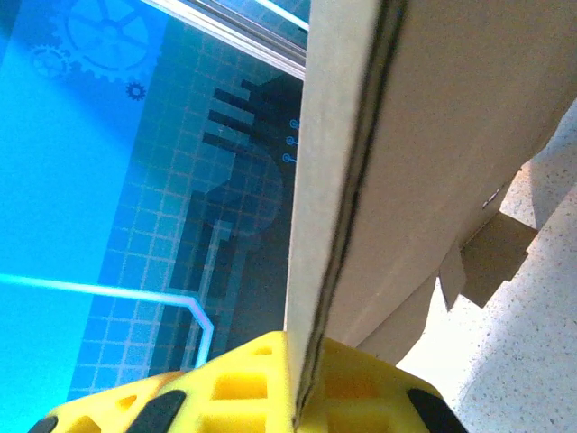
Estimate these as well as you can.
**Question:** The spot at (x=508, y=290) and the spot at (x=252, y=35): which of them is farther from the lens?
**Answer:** spot at (x=252, y=35)

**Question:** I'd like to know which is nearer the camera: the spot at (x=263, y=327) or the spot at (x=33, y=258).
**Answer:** spot at (x=33, y=258)

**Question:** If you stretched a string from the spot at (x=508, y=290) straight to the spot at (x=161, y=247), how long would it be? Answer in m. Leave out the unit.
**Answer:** 0.508

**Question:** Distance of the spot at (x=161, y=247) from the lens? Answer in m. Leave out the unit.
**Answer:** 0.596

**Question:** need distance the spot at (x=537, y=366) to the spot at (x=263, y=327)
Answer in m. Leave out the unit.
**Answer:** 0.451

